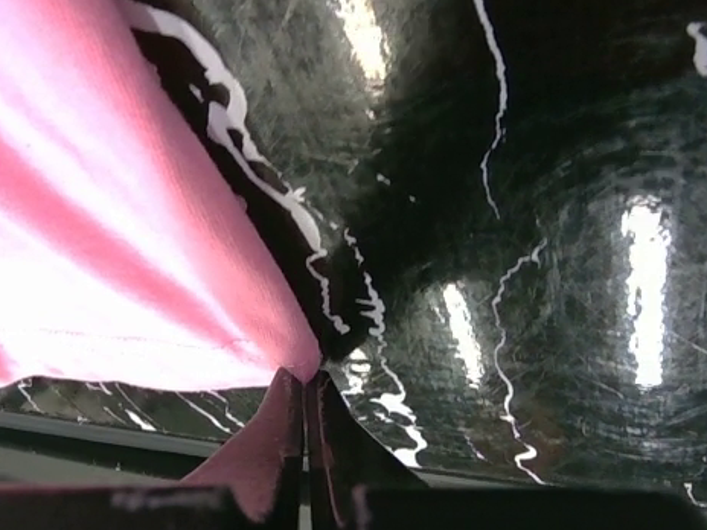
Q1. What's the camera's distance to the spot at (607, 133)? In cm, please.
A1. 8.6 cm

Q2. depth from camera for the spot at (262, 101)
In cm, please.
A2. 9.9 cm

Q3. Give an estimate of the distance between the spot at (576, 83) and the spot at (607, 133). In cm, please.
A3. 0.9 cm

Q4. is the spot at (576, 83) behind the spot at (206, 383) depth-wise
True or false?
A4. False

Q5. Find the depth of the spot at (488, 160). In cm, please.
A5. 9.5 cm

Q6. From where this photo was taken, how far away is the spot at (491, 49)? In cm, please.
A6. 8.3 cm

Q7. Tell me the distance between the spot at (206, 383) and the spot at (262, 101). In cm, please.
A7. 9.2 cm

Q8. The spot at (332, 494) is how far from the camera? In cm, please.
A8. 7.3 cm

